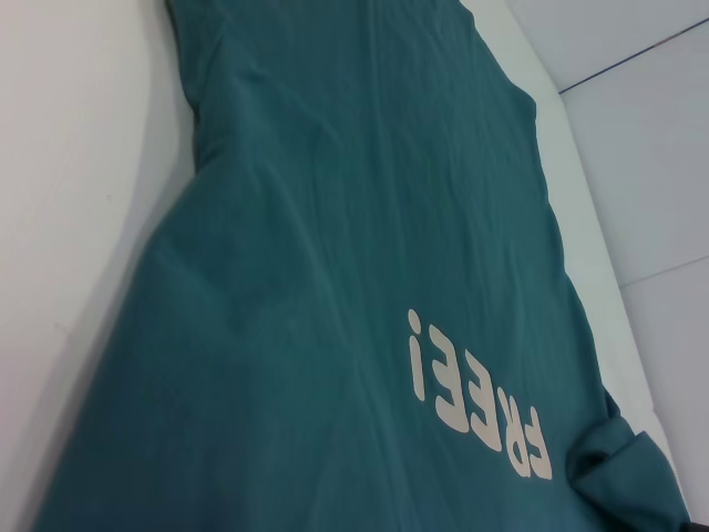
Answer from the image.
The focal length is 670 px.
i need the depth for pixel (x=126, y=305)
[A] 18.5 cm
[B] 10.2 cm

[A]

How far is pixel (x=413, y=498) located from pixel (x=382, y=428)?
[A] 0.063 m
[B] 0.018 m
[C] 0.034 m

[C]

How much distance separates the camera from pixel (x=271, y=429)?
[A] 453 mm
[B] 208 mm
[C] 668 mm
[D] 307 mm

[B]

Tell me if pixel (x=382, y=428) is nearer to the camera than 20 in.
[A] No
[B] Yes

[B]

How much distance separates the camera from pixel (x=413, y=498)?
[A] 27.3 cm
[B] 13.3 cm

[A]

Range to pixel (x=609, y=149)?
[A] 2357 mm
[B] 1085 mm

[B]

